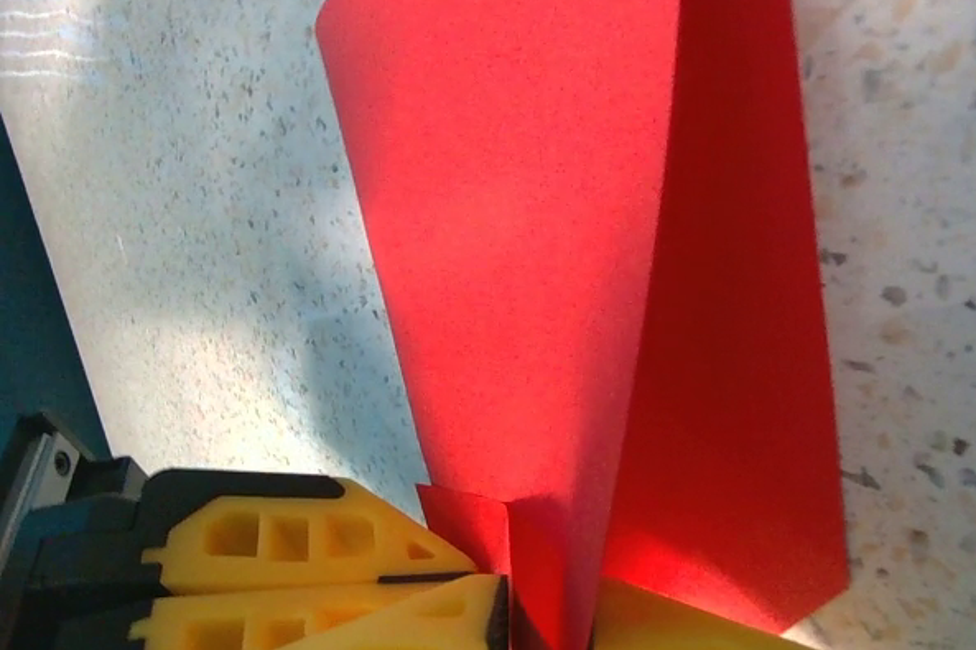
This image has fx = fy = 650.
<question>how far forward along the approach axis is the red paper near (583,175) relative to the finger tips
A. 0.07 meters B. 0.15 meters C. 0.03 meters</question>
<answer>C</answer>
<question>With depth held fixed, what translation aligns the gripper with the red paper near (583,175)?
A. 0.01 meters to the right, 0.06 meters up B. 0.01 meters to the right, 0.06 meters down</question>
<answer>A</answer>
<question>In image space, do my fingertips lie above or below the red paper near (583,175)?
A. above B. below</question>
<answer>B</answer>
